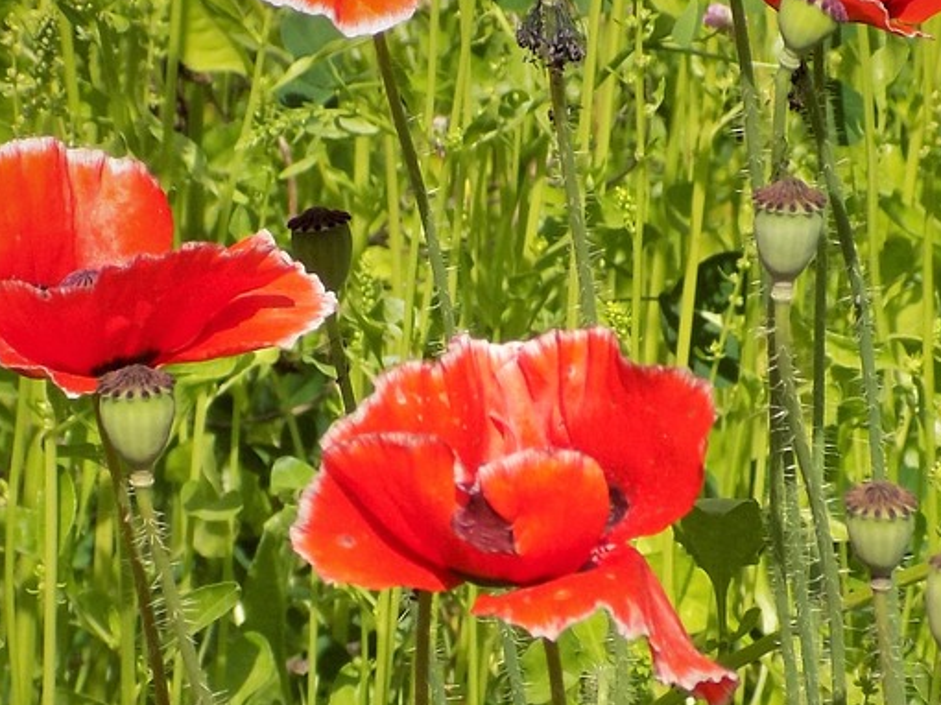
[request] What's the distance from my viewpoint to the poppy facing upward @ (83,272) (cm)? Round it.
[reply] 57 cm, roughly.
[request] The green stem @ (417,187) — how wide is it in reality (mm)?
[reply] Approximately 3 mm.
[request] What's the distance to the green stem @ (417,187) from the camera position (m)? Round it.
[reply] Roughly 0.60 m from the viewpoint.
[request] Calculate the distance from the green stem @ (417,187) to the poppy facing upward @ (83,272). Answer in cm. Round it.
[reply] About 6 cm, straight-line.
